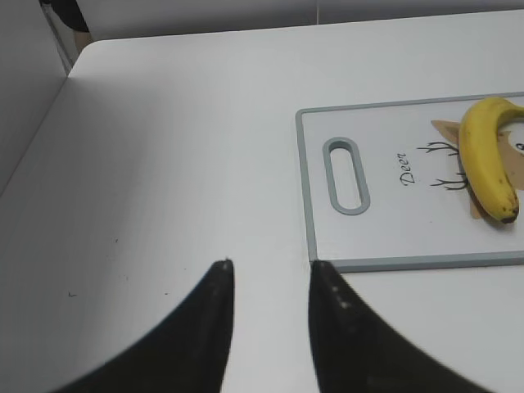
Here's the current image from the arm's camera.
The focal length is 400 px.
To bring the tool in line with the board at x=377, y=246, nudge it right.
The axial distance from the jaws to the board at x=377, y=246 is 0.235 metres.
Distance from the claw tips to the slot handle at x=345, y=173 is estimated at 0.336 metres.
